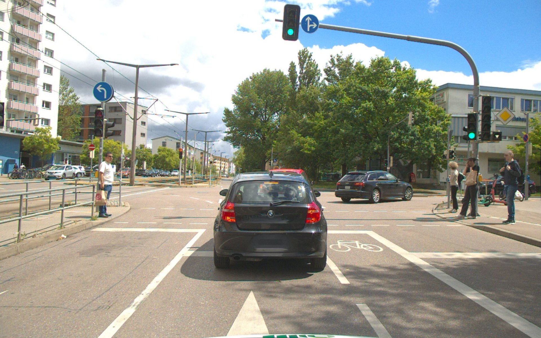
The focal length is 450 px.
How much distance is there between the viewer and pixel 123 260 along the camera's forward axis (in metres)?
7.24

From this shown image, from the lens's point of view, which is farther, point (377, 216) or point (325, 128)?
point (325, 128)

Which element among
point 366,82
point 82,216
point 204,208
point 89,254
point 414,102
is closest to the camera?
point 89,254

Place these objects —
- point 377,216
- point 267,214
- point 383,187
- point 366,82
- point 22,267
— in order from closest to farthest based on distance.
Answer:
point 267,214
point 22,267
point 377,216
point 383,187
point 366,82

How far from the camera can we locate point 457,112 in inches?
1878

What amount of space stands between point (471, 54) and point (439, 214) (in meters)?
5.06

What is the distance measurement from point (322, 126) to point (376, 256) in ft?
143

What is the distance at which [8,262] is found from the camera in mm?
7047

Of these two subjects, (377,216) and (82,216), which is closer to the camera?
(82,216)

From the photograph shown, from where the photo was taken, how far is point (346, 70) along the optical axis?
54.4m

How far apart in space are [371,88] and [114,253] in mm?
37704

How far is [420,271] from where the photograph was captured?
22.3 feet

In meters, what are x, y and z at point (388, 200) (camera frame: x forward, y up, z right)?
(22.88, -1.63, 5.71)

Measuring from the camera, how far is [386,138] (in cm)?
4154

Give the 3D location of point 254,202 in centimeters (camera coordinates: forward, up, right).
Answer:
(620, -47, -28)

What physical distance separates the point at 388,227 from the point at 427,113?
117ft

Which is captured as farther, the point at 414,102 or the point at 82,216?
the point at 414,102

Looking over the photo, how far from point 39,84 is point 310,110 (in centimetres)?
4609

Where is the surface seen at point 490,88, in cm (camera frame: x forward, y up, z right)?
(4833, 789, 2290)

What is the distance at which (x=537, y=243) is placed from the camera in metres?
9.41

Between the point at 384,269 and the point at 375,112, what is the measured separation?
118 ft

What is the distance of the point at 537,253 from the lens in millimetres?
8326

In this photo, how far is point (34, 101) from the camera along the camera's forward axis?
73333 mm
